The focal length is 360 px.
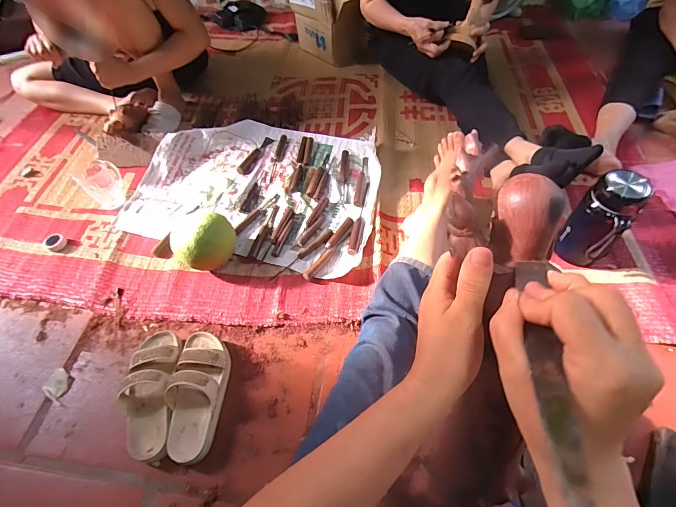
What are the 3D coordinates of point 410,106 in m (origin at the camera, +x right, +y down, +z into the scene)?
(0.235, -0.476, 1.179)

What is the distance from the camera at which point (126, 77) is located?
1.04 metres

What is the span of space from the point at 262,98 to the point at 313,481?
48.32 inches

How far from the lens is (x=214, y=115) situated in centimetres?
118.3

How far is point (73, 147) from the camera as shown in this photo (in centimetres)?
113.7

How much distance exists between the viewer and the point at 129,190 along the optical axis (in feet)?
3.36

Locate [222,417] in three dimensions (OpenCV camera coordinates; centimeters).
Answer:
(-21.2, 30.3, 67.0)

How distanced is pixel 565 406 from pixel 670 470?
0.60 m

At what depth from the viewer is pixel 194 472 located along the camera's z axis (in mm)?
623

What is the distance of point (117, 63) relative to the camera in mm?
1003

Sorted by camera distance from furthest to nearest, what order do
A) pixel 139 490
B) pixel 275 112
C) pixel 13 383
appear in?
pixel 275 112
pixel 13 383
pixel 139 490

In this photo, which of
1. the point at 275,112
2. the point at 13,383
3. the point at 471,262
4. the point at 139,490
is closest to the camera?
the point at 471,262

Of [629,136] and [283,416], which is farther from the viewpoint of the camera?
[629,136]

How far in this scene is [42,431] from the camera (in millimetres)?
673

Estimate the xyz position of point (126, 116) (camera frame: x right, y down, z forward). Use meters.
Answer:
(-0.616, -0.400, 1.056)

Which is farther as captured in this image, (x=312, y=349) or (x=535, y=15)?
(x=535, y=15)

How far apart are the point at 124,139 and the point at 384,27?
838 millimetres

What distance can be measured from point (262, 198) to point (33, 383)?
62.5cm

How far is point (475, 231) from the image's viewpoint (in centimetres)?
27.5

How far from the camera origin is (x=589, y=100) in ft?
3.67

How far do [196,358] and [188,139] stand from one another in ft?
2.17

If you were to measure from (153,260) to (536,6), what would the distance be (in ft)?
5.77
